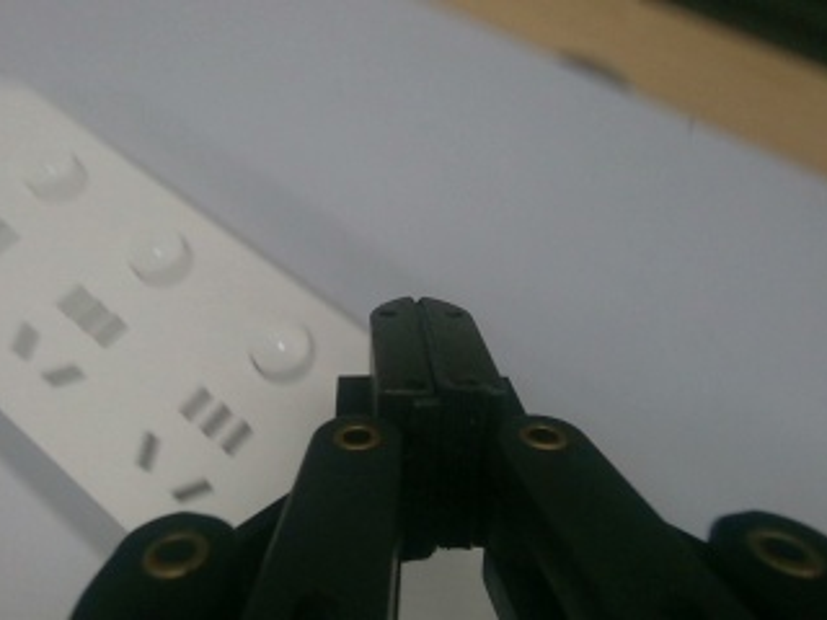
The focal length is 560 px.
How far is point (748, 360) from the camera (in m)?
0.176
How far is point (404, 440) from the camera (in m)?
0.075
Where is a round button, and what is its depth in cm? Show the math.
Location: (282, 350)
Opposite edges: (251, 352), (311, 352)
Span in pixels = 311 − 251 = 60 px
True span ≈ 1.4 cm
Depth = focal length × true span ÷ span in pixels = 560 × 1.4 ÷ 60 = 13.1 cm
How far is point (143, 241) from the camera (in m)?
0.143
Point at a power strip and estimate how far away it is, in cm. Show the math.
Location: (148, 347)
Opposite edges: (2, 410), (165, 186)
Span in pixels = √((165 − 2)² + (410 − 186)²) = 277 px
True span ≈ 6.8 cm
Depth = focal length × true span ÷ span in pixels = 560 × 6.8 ÷ 277 = 13.7 cm
